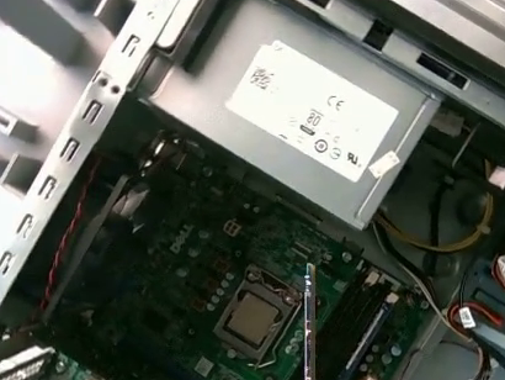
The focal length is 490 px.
the CPU socket camera range (cm): 39
depth reading for the motherboard (cm): 40
the CPU socket grasp width (cm): 5
